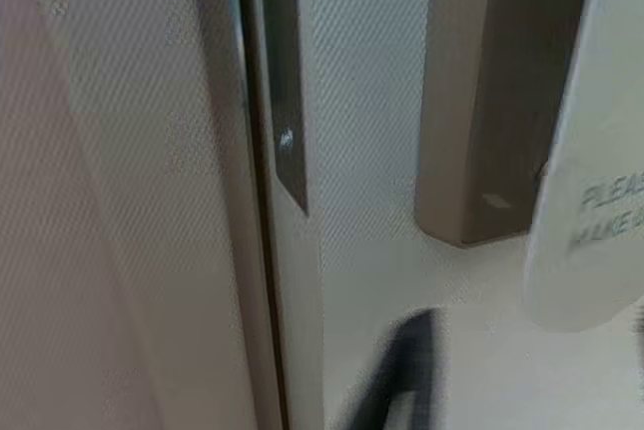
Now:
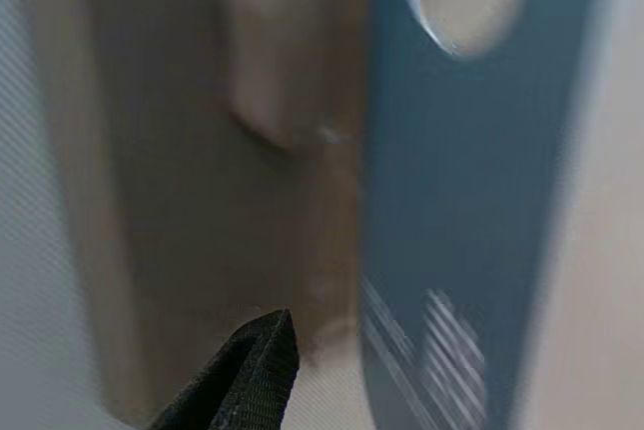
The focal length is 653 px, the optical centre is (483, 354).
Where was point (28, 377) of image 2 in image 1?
[353, 183]
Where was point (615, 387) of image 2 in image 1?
out of view
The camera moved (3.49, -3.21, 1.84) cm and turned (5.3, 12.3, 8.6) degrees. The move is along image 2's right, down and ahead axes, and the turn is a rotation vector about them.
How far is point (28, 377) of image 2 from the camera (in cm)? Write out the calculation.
Match in image 1: (353, 183)
Lens distortion: small
With the camera's turn undone = (353, 183) rotated by (-5.3, -12.3, -8.6) degrees = (181, 269)
Shift in x = 181 − 28 = 153 px
Pixels from centre = 181 − 483 = -302 px
Depth = (focal length × move right − pixels from centre × move ahead) / shift = (653 × 3.49 − (-302) × 1.84) / 153 = (2278.97 − (-555.68)) / 153 = 2834.65 / 153 = 18.5 cm
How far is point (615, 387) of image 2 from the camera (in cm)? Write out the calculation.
Match in image 1: out of view, so can't triangulate
Estimated depth ≈ 54.4 cm
